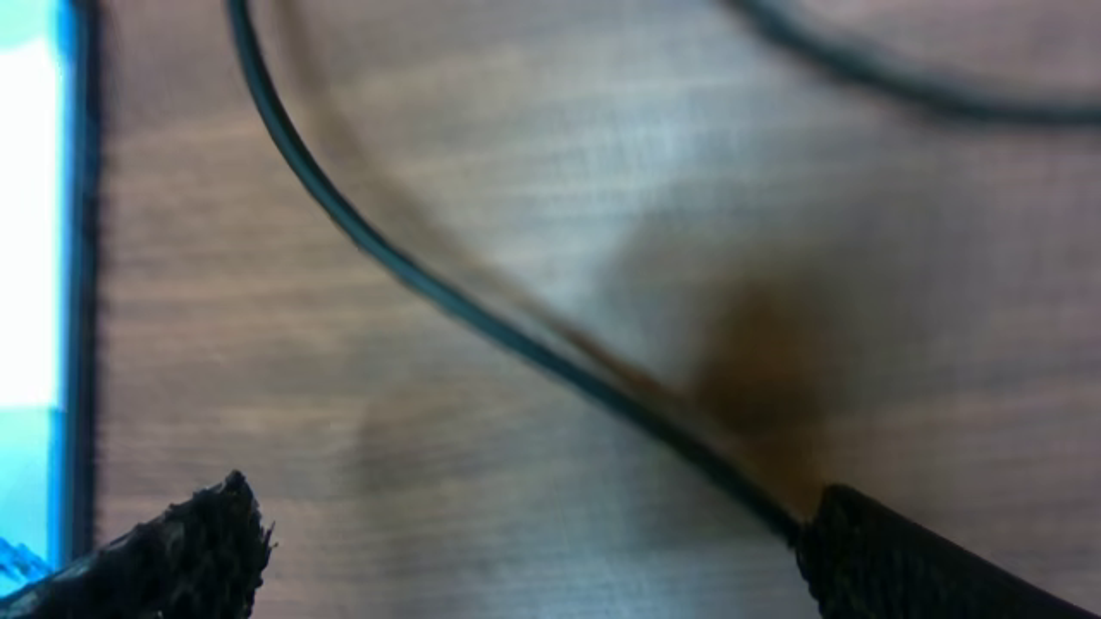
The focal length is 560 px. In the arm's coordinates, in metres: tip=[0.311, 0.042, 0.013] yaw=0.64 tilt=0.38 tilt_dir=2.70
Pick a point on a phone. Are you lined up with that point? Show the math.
Phone: pixel (47, 232)
Where the gripper would land: (565, 464)
Offset right in the picture: about -0.122 m
Offset up in the picture: about 0.049 m
Picture right, in the arm's axes = (cos(yaw), sin(yaw)) = (cos(0.64), sin(0.64)) = (0.802, 0.597)
Picture up, in the arm's axes = (-sin(yaw), cos(yaw)) = (-0.597, 0.802)
Move = offset right * picture right + offset up * picture up = -0.122 * (0.802, 0.597) + 0.049 * (-0.597, 0.802) = (-0.127, -0.034) m
Goal = tip + move = (0.311, 0.042) + (-0.127, -0.034) = (0.184, 0.008) m
Distance to move = sqrt((-0.127)^2 + (-0.034)^2) = 0.131 m
Lined up (within 0.02 m)? 0.131 >= 0.02, so no
